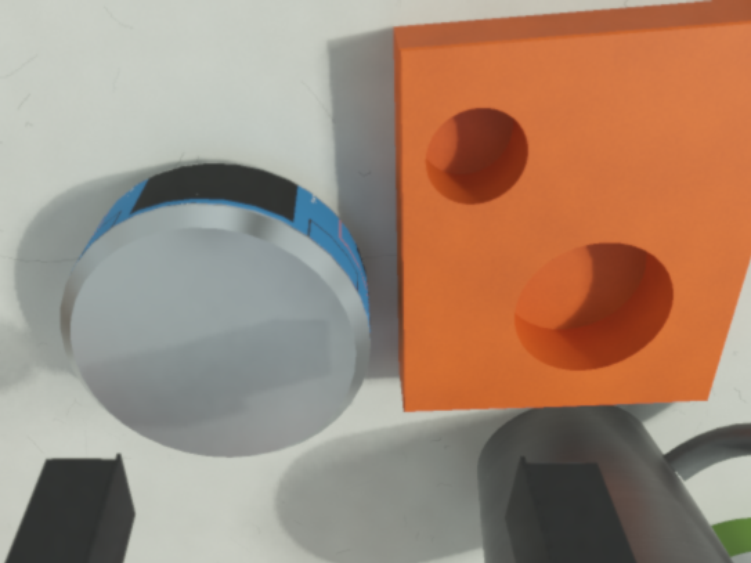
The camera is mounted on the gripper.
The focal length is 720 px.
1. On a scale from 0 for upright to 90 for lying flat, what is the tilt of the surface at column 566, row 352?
0°.
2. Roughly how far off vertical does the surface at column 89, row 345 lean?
90°.
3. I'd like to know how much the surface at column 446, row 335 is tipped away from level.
0°.
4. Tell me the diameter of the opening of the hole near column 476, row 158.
24 mm.
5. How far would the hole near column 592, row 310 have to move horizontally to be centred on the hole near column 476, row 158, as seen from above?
57 mm.
